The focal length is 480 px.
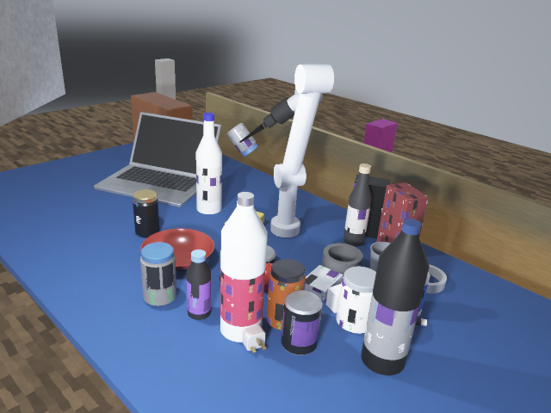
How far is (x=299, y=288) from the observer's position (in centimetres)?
97.2

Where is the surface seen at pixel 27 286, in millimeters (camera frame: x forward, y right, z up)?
(1109, -573, -186)

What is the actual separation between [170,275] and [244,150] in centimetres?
74.5

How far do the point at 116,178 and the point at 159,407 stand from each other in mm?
973

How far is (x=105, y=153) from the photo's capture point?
1853 mm

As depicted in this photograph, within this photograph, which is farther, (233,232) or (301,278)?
(301,278)

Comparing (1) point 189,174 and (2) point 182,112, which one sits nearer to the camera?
(1) point 189,174

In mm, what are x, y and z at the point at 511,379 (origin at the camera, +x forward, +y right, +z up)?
(934, 459, -335)

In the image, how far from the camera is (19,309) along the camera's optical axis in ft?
7.595

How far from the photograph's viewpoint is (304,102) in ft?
3.702

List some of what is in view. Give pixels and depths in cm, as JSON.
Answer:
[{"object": "laptop", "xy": [161, 160], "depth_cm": 171.3}, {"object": "bottle", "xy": [198, 286], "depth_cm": 99.3}]

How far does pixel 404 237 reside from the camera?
82.3 centimetres

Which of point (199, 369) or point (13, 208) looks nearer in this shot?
point (199, 369)

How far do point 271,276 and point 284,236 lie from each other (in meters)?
0.380

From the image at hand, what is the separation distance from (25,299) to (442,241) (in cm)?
199.2

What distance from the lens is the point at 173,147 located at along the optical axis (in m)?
1.705

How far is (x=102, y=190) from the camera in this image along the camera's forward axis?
1.558 meters

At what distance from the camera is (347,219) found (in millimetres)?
1331
